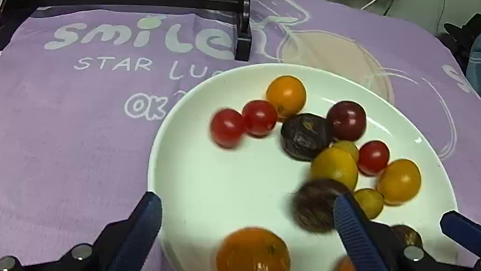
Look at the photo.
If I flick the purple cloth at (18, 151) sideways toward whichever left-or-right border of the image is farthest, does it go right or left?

Right

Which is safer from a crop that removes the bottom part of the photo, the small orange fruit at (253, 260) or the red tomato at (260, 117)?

The red tomato

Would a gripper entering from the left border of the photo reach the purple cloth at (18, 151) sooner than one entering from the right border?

Yes

